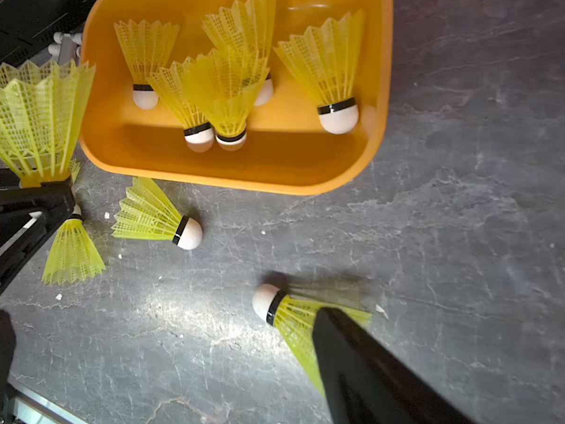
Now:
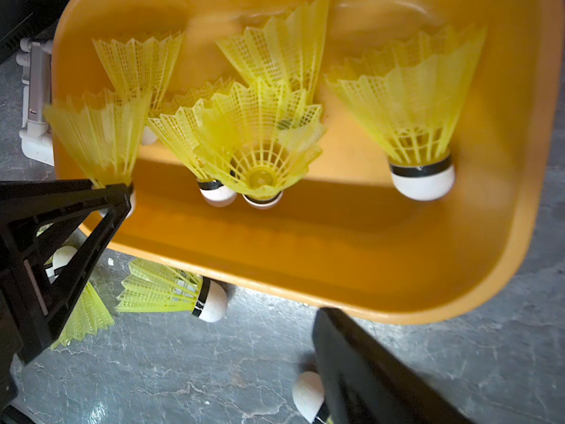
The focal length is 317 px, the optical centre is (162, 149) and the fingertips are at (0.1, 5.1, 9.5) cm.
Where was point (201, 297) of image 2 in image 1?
[180, 229]
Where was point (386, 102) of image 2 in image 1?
[307, 54]
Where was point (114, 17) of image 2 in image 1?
[130, 10]
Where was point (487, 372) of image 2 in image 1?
[394, 270]
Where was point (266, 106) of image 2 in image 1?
[234, 67]
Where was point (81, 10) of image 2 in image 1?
[108, 1]
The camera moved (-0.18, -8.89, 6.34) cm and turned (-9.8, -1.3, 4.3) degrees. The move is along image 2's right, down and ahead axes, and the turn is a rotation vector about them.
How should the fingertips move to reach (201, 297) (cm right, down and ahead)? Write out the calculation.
In image 1: (180, 229)
Lens distortion: small
Without the rotation = (180, 229) rotated by (9.8, 1.3, -4.3) degrees = (190, 172)
Disparity in y = 172 - 297 = -125 px
Pixels from centre = 172 - 149 = 23 px
Depth = (focal length * move down - pixels from centre * move ahead) / disparity = (317 * (-8.89) - 23 * 6.34) / (-125) = (-2818.13 - 145.82) / (-125) = -2963.95 / (-125) = 23.7 cm
Right of the camera ~ 3.0 cm
Down from the camera ~ 10.4 cm
From the fingertips = (right, down, depth) - fingertips = (3.0, 10.4, 23.7) - (0.1, 5.1, 9.5) = (2.9, 5.3, 14.2) cm
Would the fingertips close on that exact spot? no
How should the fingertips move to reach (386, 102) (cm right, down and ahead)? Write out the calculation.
In image 1: (307, 54)
Lens distortion: small
Without the rotation = (307, 54) rotated by (9.8, 1.3, -4.3) degrees = (317, -23)
Disparity in y = -23 - 102 = -125 px
Pixels from centre = -23 - 149 = -172 px
Depth = (focal length * move down - pixels from centre * move ahead) / disparity = (317 * (-8.89) - (-172) * 6.34) / (-125) = (-2818.13 - (-1090.48)) / (-125) = -1727.65 / (-125) = 13.8 cm
Right of the camera ~ 9.8 cm
Down from the camera ~ -1.9 cm
From the fingertips = (right, down, depth) - fingertips = (9.8, -1.9, 13.8) - (0.1, 5.1, 9.5) = (9.7, -7.0, 4.3) cm
Would the fingertips close on that exact spot? no
